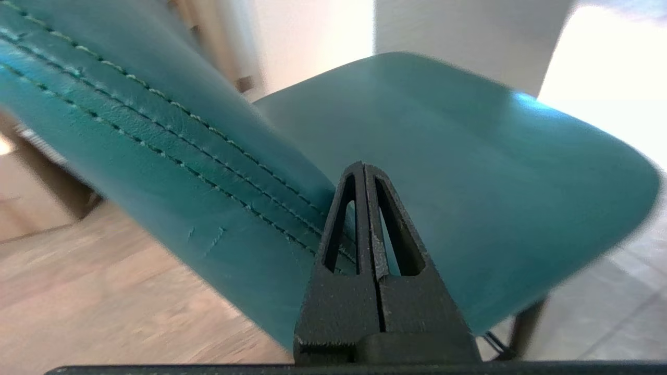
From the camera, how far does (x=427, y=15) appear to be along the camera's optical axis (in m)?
0.655

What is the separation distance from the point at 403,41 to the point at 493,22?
0.244 meters

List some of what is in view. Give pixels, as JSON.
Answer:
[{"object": "seat", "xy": [468, 156]}]

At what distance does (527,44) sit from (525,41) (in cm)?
1.4

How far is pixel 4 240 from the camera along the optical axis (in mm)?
1184

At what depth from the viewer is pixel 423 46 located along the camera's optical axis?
695 mm

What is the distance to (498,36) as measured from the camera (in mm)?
778

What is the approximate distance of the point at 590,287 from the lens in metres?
0.863

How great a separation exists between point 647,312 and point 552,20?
0.753 metres

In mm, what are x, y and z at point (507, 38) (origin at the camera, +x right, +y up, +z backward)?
(407, 358, -796)

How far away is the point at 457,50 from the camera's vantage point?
2.440ft

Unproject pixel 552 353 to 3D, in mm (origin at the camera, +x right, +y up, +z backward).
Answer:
(488, -375, -752)

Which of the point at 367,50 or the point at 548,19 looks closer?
the point at 367,50

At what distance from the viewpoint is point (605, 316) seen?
2.640 ft

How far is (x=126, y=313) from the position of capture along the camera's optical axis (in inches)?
37.49

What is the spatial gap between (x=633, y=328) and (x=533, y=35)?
0.744 m
